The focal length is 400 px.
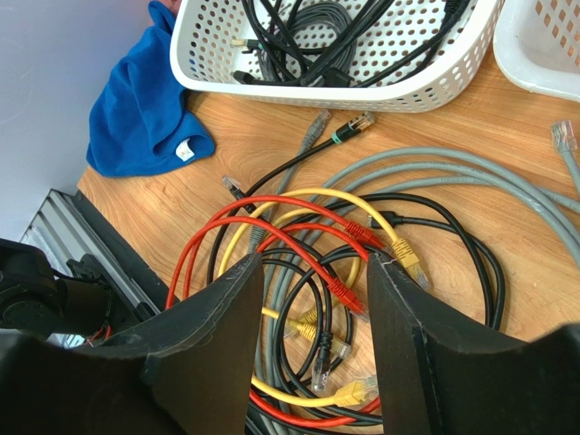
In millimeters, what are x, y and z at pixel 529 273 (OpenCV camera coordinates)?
(169, 40, 272)

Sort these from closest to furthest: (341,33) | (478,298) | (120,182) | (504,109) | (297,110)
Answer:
1. (478,298)
2. (504,109)
3. (341,33)
4. (297,110)
5. (120,182)

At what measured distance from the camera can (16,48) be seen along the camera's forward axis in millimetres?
612

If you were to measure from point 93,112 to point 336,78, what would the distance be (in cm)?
44.0

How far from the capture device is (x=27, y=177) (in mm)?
699

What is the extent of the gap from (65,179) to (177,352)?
78.2cm

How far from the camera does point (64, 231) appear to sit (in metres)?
0.661

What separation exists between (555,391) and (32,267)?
496mm

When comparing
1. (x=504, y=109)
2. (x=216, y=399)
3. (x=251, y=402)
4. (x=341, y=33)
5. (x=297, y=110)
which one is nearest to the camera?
(x=216, y=399)

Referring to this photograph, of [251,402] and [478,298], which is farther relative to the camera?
[251,402]

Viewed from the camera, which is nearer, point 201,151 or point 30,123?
point 201,151

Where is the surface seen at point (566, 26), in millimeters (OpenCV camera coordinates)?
(182, -126, 251)

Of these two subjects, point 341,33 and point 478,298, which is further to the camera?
point 341,33

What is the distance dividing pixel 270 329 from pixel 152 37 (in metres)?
0.446

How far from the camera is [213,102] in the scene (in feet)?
1.778

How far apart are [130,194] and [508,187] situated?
49.2 cm

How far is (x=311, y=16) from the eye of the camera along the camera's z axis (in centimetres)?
44.5

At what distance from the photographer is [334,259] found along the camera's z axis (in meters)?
0.332

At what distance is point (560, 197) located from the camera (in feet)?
0.859

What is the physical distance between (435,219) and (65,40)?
0.632 m

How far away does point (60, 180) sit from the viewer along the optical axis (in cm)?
73.5

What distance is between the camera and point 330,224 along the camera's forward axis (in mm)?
377

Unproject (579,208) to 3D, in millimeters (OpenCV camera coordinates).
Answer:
(191, -6, 253)
